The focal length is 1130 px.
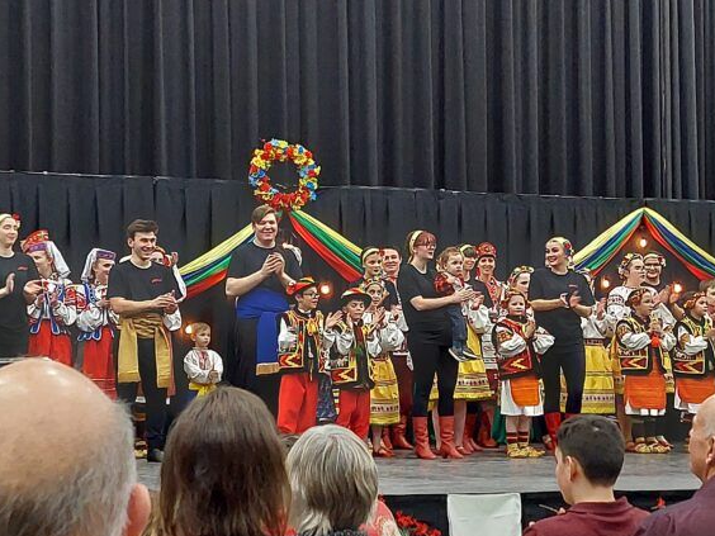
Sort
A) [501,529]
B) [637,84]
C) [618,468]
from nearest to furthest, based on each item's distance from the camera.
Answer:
[618,468]
[501,529]
[637,84]

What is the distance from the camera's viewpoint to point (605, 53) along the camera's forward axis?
12315 mm

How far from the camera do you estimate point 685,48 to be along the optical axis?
41.0 feet

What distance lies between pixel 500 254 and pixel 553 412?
140 centimetres

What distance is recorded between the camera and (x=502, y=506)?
18.5 ft

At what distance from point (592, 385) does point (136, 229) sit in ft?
12.6

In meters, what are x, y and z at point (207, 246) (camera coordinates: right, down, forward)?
(-1.15, -0.17, 8.69)

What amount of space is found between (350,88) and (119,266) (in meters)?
4.08

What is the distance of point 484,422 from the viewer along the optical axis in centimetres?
946

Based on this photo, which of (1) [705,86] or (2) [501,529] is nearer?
(2) [501,529]

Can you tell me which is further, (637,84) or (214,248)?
(637,84)

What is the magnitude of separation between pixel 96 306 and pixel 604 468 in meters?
5.57

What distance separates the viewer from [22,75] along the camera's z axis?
10.2 meters

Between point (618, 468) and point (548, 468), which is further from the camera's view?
point (548, 468)

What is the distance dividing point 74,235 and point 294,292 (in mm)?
1680

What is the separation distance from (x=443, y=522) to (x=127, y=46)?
20.9 feet

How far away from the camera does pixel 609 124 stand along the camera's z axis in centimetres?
1220

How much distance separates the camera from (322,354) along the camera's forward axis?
27.3 feet

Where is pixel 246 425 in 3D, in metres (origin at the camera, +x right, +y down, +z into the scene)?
(-0.19, 0.27, 1.96)

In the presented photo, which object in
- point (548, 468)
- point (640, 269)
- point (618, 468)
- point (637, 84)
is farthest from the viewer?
point (637, 84)

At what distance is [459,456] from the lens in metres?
8.51

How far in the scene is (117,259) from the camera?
27.4 feet

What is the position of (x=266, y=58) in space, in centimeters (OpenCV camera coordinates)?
(-89, -204, 1108)
